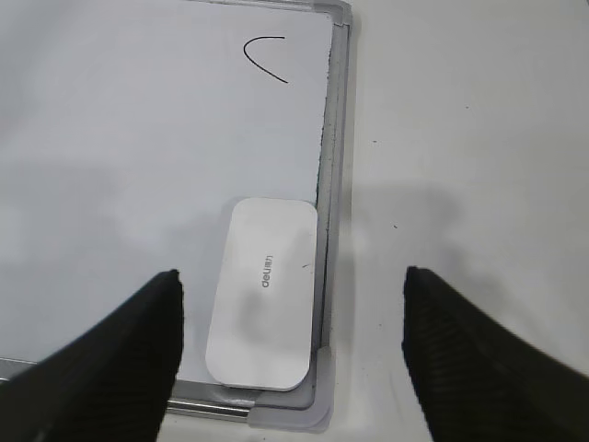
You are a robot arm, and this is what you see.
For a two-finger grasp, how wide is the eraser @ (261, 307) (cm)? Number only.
6.1
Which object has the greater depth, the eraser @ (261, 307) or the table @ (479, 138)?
table
